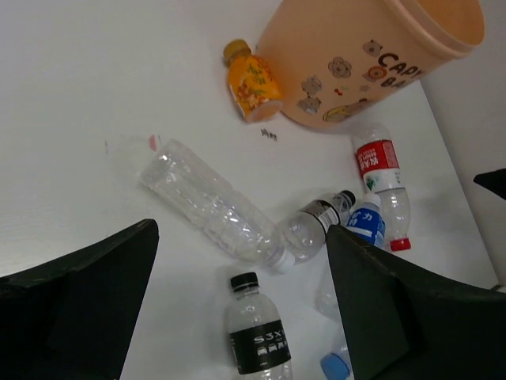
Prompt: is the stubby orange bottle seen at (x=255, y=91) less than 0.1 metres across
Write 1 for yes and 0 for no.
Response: 1

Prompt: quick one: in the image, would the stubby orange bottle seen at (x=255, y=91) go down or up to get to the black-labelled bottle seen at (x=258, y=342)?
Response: down

